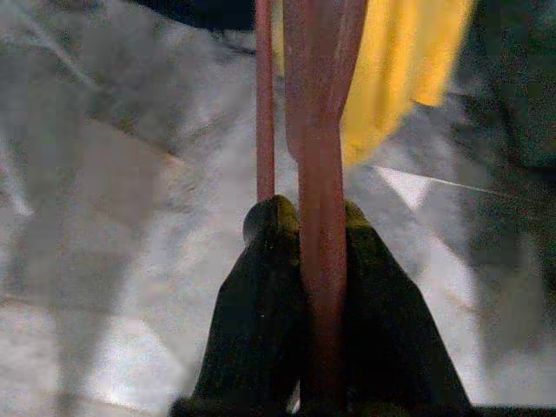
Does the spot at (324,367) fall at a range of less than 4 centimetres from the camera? no
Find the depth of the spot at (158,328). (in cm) I'd say 68.1 centimetres.
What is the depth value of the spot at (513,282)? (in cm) I'd say 72.3 centimetres.
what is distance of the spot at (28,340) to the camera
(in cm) About 67.8 centimetres.
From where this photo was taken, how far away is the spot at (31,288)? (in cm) Approximately 72.3 centimetres.
